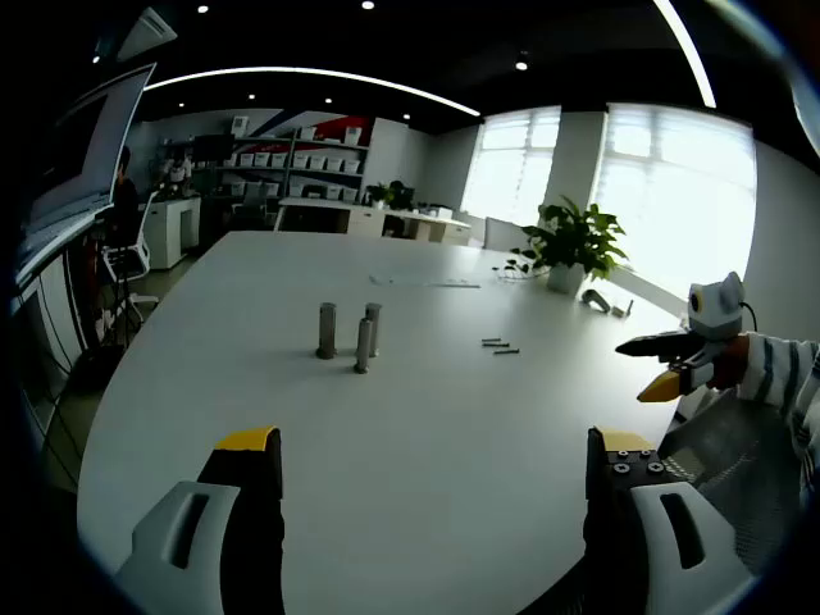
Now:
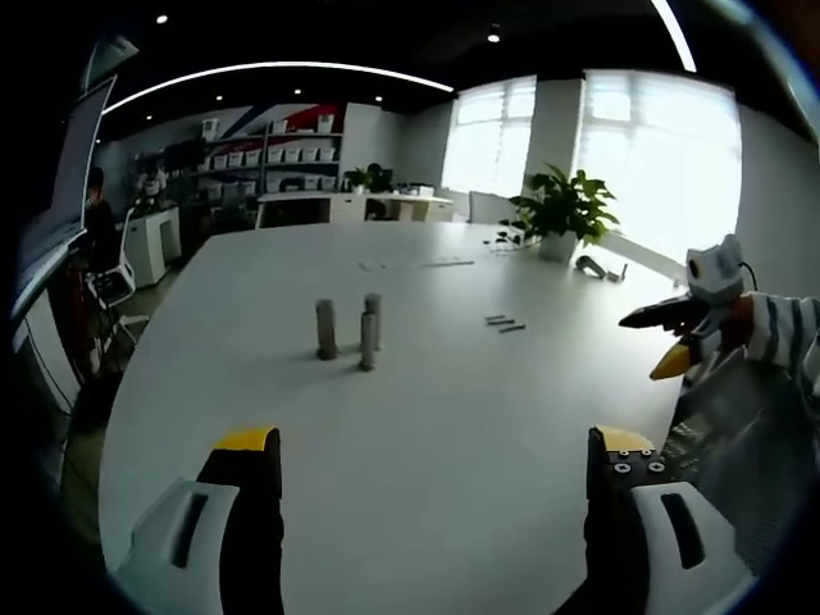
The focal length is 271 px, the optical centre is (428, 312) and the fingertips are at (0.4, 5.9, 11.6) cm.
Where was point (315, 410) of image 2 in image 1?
[309, 408]
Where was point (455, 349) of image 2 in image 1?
[450, 366]
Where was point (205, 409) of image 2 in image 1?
[204, 397]
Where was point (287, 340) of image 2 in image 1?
[290, 338]
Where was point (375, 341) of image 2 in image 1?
[370, 346]
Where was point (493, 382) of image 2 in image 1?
[484, 401]
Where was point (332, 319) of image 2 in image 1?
[333, 322]
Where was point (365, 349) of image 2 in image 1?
[361, 352]
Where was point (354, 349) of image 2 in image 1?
[350, 352]
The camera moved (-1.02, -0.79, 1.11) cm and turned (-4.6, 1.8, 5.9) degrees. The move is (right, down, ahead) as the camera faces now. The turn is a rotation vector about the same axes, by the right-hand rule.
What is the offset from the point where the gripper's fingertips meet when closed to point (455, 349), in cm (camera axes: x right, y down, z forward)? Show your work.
Same point in image 1: (450, 366)
Lens distortion: too large to triangulate
Depth ≈ 33.6 cm
Right of the camera = (x - centre x) * depth / focal length = (455 - 428) * 33.6 / 271 = 3.3 cm
Down from the camera = (y - centre y) * depth / focal length = (349 - 312) * 33.6 / 271 = 4.6 cm
Offset = (right, down, depth) - fingertips = (3.3, 4.6, 33.6) - (0.4, 5.9, 11.6) = (2.9, -1.3, 22.0) cm
Would the fingertips close on that exact spot? no
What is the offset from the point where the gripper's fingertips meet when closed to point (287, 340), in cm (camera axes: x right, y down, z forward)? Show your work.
Same point in image 1: (290, 338)
Lens distortion: small
Without the rotation = (290, 338) rotated by (4.6, -1.8, -5.9) degrees = (282, 331)
Shift in y = 331 - 340 = -9 px, too small to triangulate
Depth ≈ 30.3 cm
Right of the camera ≈ -17.5 cm
Down from the camera ≈ 3.4 cm
Offset = (right, down, depth) - fingertips = (-17.5, 3.4, 30.3) - (0.4, 5.9, 11.6) = (-17.9, -2.5, 18.7) cm
Would the fingertips close on that exact spot? no
